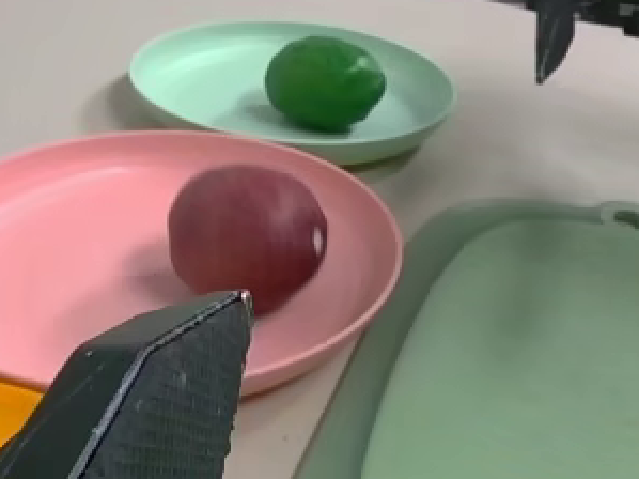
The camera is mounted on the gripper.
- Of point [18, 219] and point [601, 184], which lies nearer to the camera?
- Point [18, 219].
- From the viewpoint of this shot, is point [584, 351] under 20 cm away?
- No.
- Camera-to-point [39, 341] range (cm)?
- About 32.0 cm.
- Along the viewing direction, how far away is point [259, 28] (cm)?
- About 60.9 cm.
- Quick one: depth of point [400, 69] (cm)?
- About 57.1 cm.
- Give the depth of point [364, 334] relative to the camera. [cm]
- About 33.9 cm.
